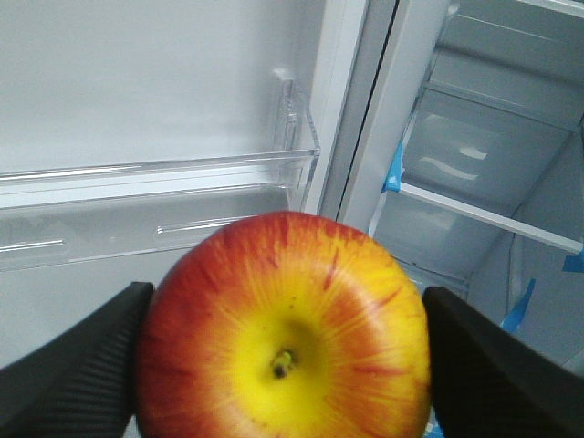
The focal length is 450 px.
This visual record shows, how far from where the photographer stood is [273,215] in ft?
0.353

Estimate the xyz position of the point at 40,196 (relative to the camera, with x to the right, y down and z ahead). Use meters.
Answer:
(-0.184, -0.005, 0.337)

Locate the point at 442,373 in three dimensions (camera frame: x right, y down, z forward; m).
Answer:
(0.034, 0.039, 0.105)

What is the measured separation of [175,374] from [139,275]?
453 millimetres

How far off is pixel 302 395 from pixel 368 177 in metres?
0.351

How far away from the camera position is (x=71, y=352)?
8.3 centimetres

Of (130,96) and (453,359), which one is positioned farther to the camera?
(130,96)

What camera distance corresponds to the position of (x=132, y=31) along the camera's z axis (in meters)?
0.292

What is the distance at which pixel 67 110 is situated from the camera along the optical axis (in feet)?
1.154

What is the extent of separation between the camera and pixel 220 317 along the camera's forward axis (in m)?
0.094

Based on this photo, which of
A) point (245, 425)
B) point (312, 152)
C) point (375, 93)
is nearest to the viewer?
point (245, 425)

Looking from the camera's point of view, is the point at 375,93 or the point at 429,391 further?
the point at 375,93

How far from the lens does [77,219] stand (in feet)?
1.099

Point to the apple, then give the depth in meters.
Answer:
[282,328], 0.098 meters

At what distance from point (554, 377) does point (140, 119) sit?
13.54 inches

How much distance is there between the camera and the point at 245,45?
32.1 centimetres

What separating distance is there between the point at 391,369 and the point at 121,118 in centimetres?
32.6

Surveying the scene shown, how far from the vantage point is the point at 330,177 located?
0.458 meters
